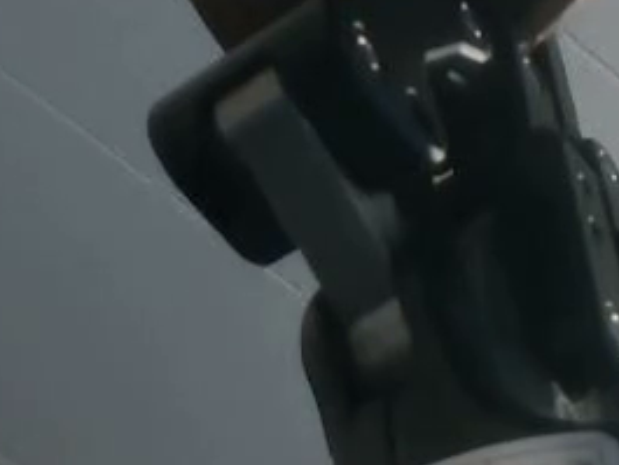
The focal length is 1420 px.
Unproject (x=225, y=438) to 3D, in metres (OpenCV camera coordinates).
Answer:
(-0.090, 0.219, 1.515)

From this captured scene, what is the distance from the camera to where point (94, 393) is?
1501mm

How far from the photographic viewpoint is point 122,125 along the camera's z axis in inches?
53.89

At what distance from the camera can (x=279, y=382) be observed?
1.481m

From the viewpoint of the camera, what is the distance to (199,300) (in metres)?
1.446

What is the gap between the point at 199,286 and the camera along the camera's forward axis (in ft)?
4.716

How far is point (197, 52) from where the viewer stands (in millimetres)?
1325

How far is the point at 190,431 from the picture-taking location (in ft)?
4.965

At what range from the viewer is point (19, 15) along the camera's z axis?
52.30 inches

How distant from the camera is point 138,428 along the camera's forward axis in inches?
59.65
